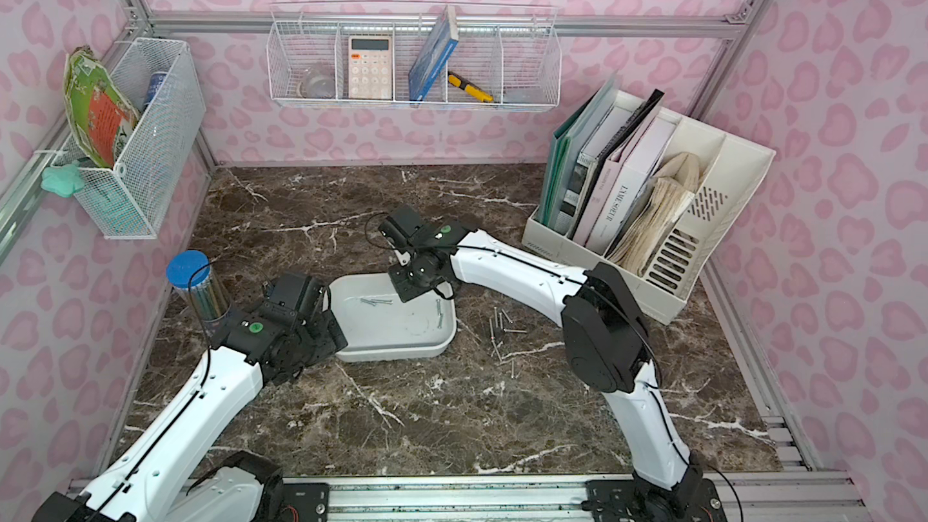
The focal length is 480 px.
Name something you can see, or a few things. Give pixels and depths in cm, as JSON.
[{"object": "beige paper stack", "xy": [671, 191], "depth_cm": 87.7}, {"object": "white calculator", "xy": [369, 57], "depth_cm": 97.0}, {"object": "yellow utility knife", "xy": [473, 89], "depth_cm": 99.4}, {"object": "blue book", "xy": [438, 48], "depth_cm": 89.5}, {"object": "aluminium base rail", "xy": [375, 514], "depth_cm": 76.2}, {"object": "green red snack bag", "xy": [98, 111], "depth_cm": 76.7}]
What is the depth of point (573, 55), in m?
1.045
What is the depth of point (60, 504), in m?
0.400
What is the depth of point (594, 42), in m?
1.028
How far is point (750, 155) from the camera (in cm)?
87.3
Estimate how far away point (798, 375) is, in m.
0.879
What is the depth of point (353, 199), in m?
1.163
